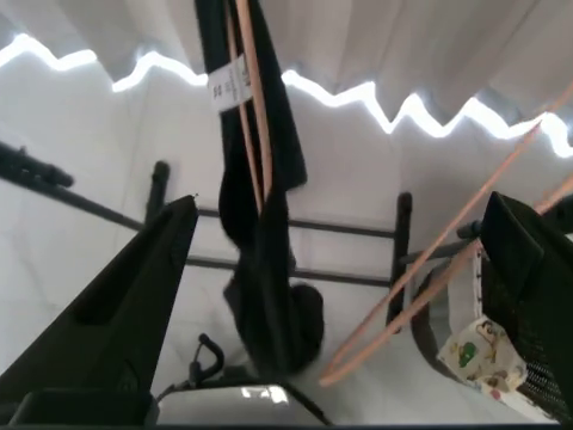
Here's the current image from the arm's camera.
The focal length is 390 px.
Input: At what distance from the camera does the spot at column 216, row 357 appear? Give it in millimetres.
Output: 1044mm
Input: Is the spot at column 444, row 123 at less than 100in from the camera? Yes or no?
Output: yes
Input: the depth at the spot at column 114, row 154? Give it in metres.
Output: 1.122m
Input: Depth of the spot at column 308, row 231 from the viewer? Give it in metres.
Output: 1.123m
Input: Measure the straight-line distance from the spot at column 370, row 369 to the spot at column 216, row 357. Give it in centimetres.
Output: 42.6cm
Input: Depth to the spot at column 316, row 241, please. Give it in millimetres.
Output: 1119mm
